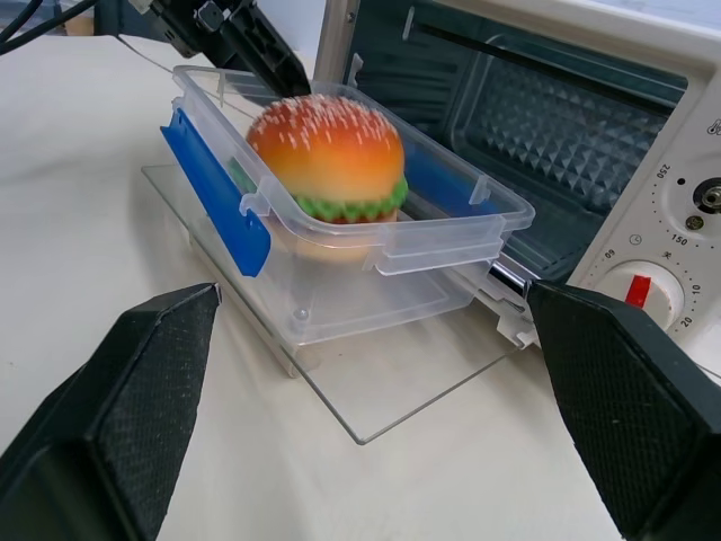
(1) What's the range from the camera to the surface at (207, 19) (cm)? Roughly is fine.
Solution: Looks like 26 cm.
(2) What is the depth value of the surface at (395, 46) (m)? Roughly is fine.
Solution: Depth: 0.39 m.
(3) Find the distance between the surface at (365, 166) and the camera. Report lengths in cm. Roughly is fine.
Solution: Somewhere near 23 cm.
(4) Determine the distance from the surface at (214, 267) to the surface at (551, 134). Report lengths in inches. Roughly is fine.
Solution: That's roughly 14 in.
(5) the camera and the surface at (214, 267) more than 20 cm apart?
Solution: Yes
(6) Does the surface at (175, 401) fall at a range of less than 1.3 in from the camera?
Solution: No
